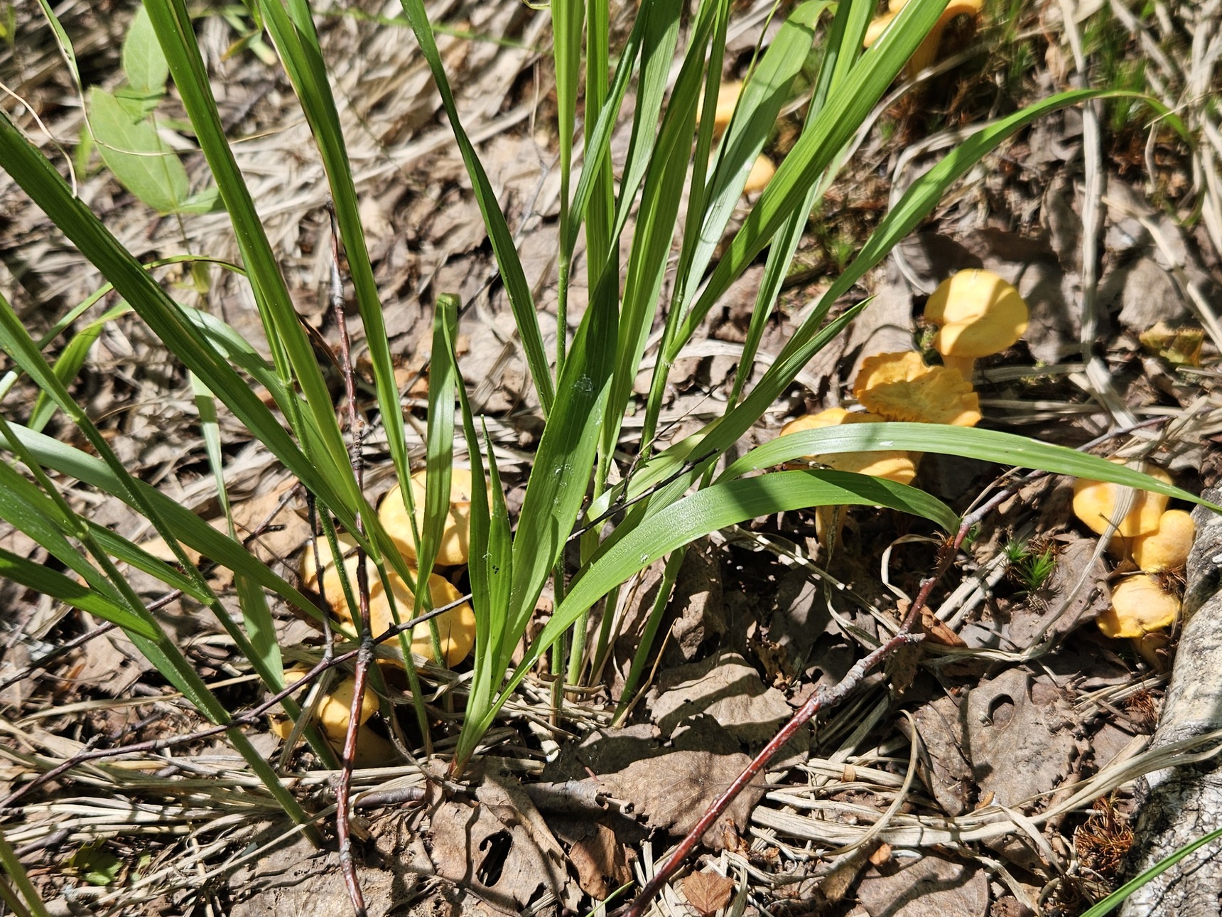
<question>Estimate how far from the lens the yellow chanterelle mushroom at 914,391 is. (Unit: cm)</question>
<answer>42.1</answer>
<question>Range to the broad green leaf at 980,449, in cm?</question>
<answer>32.0</answer>
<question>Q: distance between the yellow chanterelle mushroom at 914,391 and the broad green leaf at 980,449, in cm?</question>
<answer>10.4</answer>
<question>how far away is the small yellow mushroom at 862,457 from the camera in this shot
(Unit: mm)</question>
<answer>402</answer>
